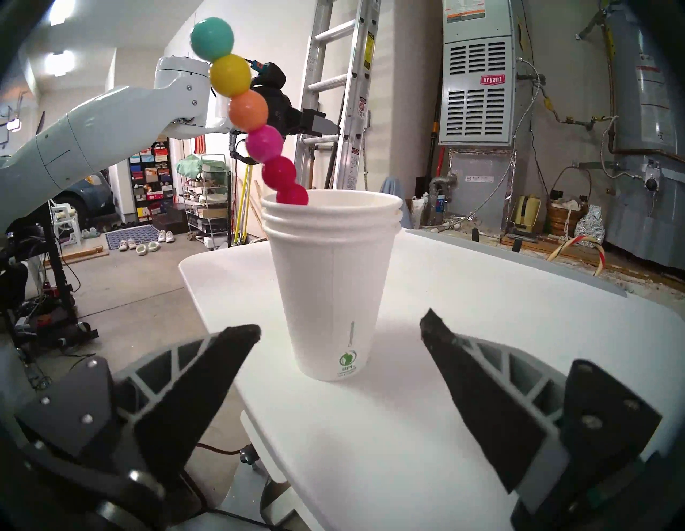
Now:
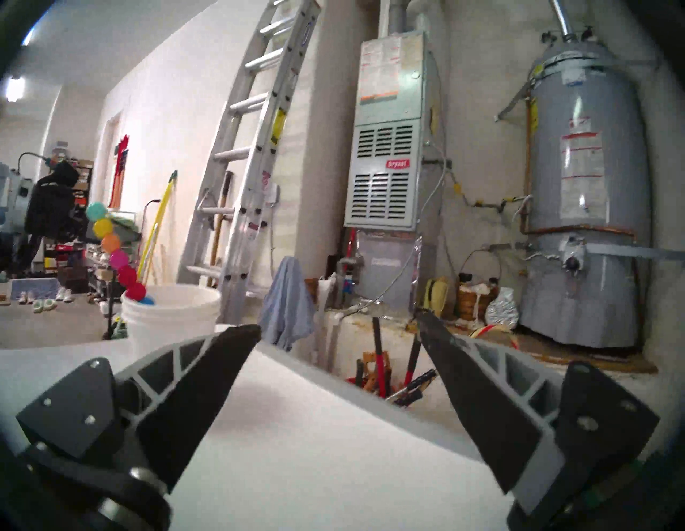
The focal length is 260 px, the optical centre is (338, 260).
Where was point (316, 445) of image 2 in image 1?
[495, 272]
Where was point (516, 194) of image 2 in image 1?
[603, 113]
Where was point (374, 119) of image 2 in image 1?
[464, 36]
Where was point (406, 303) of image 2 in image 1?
[499, 218]
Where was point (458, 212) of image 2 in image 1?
[547, 129]
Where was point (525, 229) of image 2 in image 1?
[612, 148]
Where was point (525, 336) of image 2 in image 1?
[609, 252]
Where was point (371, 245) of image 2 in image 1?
[464, 163]
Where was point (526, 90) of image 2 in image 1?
[600, 18]
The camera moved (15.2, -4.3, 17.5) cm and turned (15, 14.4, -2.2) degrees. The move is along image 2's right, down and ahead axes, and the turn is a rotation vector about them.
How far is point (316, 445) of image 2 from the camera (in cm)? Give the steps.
Same point in image 1: (495, 272)
Lens distortion: too large to triangulate
Estimated depth ≈ 22.1 cm
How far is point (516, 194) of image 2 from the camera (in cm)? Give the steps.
Same point in image 1: (603, 113)
Lens distortion: too large to triangulate
Estimated depth ≈ 154.0 cm
